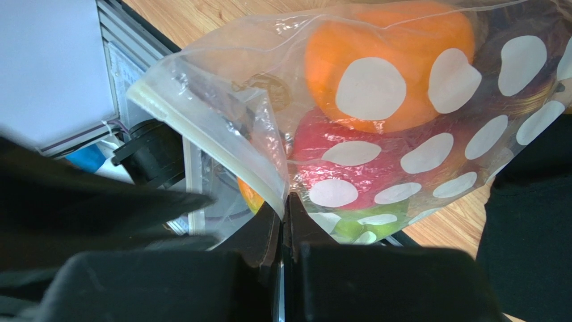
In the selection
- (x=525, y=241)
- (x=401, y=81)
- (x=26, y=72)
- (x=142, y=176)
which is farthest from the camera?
(x=26, y=72)

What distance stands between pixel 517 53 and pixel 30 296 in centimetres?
26.7

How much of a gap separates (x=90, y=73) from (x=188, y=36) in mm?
327

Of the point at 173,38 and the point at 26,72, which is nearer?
the point at 173,38

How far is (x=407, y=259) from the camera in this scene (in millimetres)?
33

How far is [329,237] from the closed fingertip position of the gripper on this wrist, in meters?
0.066

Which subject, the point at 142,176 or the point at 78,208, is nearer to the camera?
the point at 78,208

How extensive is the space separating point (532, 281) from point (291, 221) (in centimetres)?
30.1

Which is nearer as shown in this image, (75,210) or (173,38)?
(75,210)

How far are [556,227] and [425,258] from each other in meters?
0.284

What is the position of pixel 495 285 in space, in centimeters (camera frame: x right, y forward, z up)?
(22.1, 29.5, -13.0)

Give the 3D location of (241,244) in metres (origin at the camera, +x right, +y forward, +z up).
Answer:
(-0.011, 0.079, -0.023)

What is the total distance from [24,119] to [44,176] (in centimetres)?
56.6

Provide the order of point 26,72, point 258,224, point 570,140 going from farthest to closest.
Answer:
point 26,72
point 570,140
point 258,224

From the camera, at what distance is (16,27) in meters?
0.446

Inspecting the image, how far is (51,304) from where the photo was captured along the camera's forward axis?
30mm

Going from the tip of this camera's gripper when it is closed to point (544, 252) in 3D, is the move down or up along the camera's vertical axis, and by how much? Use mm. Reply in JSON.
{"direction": "down", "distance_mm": 62}

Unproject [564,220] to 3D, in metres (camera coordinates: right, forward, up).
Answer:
(0.218, 0.221, -0.047)

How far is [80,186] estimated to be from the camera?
0.153m

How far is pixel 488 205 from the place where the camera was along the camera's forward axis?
0.249m

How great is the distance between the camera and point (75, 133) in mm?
661

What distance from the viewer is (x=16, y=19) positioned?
0.439 m

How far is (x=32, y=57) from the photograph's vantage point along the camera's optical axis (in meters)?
0.491

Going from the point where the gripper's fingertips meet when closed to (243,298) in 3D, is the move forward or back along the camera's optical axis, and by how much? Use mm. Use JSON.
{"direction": "back", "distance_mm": 108}

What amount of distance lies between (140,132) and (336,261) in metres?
0.385

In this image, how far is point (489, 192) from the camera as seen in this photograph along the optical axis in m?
0.262

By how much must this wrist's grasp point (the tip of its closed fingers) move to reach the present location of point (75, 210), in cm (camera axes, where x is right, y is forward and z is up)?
(-11.4, 0.8, -1.1)
